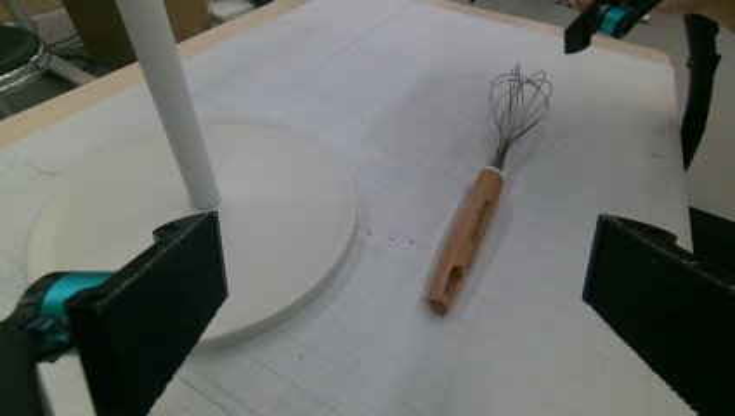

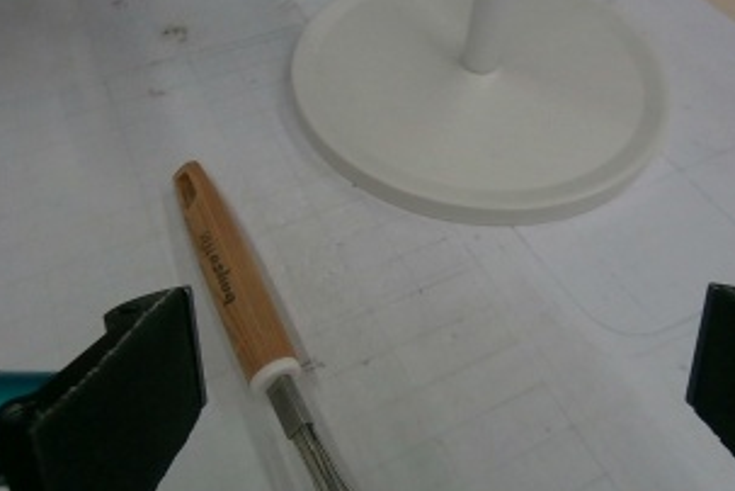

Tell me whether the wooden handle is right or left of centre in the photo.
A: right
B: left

B

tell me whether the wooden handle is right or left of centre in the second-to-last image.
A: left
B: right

B

